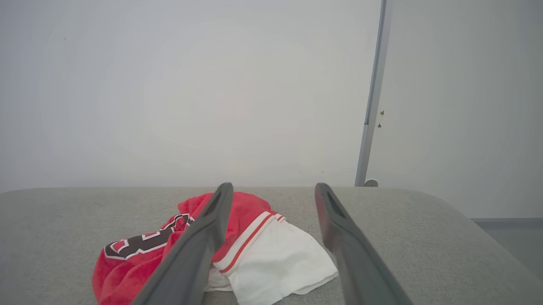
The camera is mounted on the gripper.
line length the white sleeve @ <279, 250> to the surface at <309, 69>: 41.4 centimetres.
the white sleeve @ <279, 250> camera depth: 23.9 centimetres.
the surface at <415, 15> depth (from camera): 48.3 centimetres.
